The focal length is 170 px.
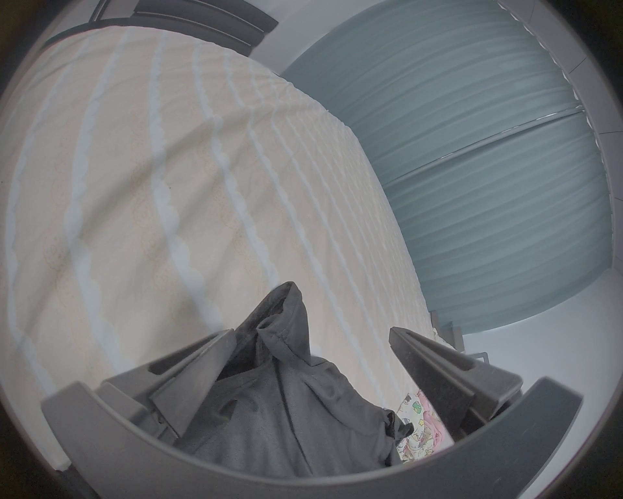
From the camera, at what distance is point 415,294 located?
31.68 inches

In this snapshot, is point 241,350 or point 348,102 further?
point 348,102

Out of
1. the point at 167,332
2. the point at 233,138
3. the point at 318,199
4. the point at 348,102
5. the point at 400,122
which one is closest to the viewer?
the point at 167,332

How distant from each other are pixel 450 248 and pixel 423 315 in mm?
692

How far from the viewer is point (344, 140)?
2.250 feet

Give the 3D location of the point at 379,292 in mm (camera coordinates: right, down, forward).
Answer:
(169, 107, 393)

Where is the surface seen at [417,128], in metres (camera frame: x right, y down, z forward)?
(0.823, -0.941, 0.993)

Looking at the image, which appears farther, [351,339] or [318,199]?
[318,199]

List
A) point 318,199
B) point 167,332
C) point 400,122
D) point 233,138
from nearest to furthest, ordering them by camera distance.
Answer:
point 167,332, point 233,138, point 318,199, point 400,122

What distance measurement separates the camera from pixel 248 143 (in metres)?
0.208

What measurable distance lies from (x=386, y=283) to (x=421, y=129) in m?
1.309

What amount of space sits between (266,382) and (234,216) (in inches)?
6.41

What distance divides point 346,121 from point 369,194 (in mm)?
1119

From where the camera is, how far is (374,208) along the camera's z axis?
629 millimetres

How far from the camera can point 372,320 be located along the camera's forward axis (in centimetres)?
32.4

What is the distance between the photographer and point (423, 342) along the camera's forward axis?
6.4 cm

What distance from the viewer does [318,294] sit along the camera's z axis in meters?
0.225

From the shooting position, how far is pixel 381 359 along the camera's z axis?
0.309 metres

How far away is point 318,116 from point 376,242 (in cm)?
49.0

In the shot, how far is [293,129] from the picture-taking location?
328mm

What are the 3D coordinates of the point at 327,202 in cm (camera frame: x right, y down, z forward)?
(3.3, -9.3, 33.0)

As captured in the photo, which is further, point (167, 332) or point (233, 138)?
point (233, 138)

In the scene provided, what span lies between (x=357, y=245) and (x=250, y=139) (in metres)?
0.298
